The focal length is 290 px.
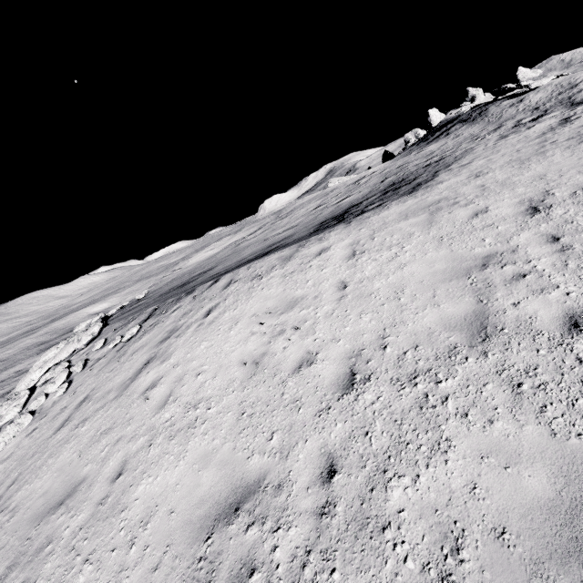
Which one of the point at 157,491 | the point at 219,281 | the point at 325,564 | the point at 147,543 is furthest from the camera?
the point at 219,281

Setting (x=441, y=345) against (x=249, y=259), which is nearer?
(x=441, y=345)

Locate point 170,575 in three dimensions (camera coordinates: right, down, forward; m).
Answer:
(-1.49, 3.51, 3.61)

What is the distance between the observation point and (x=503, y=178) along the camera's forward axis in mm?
8820

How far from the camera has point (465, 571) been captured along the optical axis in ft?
8.44

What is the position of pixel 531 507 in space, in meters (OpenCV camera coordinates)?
(2.22, 2.00, 2.70)

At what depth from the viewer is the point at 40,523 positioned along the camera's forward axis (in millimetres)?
5387

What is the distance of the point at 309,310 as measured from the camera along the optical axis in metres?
6.89

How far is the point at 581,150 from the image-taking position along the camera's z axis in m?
8.58

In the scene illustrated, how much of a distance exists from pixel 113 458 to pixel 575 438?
23.7ft

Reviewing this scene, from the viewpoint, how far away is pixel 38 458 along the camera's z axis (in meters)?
7.27

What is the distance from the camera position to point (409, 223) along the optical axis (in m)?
8.30

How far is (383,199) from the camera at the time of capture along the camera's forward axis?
41.7 ft

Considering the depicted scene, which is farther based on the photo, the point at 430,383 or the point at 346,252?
the point at 346,252

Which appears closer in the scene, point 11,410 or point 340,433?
point 340,433

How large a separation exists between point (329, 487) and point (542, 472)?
87.4 inches

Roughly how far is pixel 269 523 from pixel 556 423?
3453 mm

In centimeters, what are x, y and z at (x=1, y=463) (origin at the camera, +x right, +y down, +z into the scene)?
(-820, 486, 824)

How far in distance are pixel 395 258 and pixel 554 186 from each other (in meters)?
4.25

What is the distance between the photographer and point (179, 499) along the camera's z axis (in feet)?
14.3

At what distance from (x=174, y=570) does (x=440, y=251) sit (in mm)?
7156

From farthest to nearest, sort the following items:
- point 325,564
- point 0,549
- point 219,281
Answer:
1. point 219,281
2. point 0,549
3. point 325,564

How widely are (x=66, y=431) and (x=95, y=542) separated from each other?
4254mm
